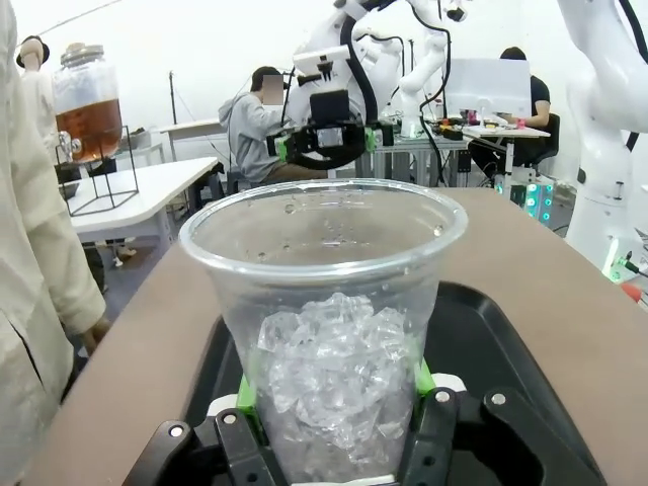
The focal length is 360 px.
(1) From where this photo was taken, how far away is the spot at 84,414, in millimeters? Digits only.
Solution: 230
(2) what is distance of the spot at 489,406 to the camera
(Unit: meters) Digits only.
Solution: 0.099
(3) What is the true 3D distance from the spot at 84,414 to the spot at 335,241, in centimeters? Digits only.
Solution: 25.3
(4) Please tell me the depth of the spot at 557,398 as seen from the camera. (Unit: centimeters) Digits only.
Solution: 21.6
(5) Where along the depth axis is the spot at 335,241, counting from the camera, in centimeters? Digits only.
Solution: 16.1
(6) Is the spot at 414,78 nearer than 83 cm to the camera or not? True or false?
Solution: false
